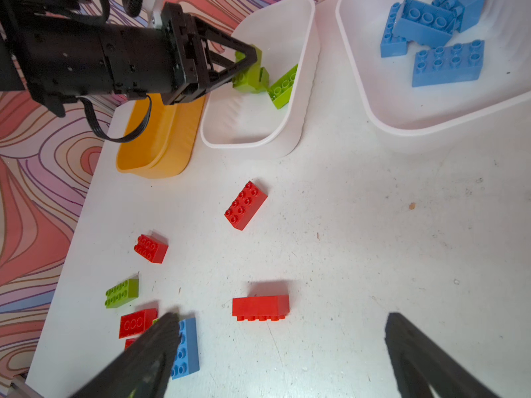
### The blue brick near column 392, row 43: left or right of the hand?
Confirmed: right.

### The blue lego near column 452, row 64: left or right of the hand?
Confirmed: right.

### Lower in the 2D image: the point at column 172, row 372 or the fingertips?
The point at column 172, row 372 is lower in the 2D image.

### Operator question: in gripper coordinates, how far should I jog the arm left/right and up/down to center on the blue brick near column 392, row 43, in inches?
It's 5.9 in to the right and 4.9 in up.

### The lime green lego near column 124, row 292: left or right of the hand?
Confirmed: left.

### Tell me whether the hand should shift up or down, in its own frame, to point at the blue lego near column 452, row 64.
For pointing at the blue lego near column 452, row 64, the required vertical shift in the end effector's frame is up.

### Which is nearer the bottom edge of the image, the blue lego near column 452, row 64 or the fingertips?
The fingertips are closer to the bottom edge than the blue lego near column 452, row 64.

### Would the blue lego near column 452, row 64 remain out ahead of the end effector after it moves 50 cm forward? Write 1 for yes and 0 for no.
0

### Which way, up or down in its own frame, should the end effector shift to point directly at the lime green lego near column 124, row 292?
The gripper should go down.

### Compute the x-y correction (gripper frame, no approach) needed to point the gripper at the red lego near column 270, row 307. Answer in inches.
To center the red lego near column 270, row 307 on the tool axis, the gripper moves 0.3 in to the left and 5.1 in down.

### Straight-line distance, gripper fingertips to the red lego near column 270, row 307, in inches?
6.7 in in a straight line.

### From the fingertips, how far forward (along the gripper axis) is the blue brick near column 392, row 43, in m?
0.278 m ahead.

